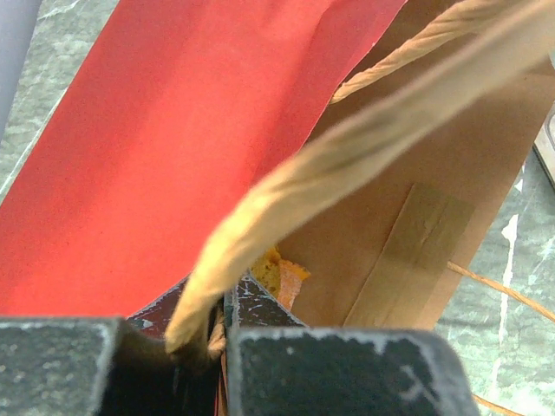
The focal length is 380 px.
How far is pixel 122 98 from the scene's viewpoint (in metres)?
0.252

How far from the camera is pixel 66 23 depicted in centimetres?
39.6

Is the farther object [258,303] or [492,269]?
[492,269]

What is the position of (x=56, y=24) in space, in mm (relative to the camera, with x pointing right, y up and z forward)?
(-249, 207, 398)

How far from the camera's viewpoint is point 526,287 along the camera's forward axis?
12.09 inches

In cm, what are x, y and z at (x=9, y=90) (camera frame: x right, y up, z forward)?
(-30.2, 13.3, 39.2)

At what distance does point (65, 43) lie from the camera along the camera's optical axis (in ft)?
1.287

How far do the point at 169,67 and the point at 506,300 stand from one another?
0.310 meters

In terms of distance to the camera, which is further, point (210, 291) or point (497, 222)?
point (497, 222)

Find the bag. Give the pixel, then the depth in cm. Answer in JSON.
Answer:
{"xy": [195, 130], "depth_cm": 25.7}

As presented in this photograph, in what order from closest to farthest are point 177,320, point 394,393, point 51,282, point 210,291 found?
point 394,393
point 177,320
point 210,291
point 51,282

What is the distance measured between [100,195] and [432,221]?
0.698 feet

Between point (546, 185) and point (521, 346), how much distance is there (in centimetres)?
12.7

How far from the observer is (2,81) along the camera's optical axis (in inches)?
15.33

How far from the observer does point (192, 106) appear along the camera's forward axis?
0.846ft

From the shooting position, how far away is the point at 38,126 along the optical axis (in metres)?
0.380

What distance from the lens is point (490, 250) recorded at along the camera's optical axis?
1.030 ft
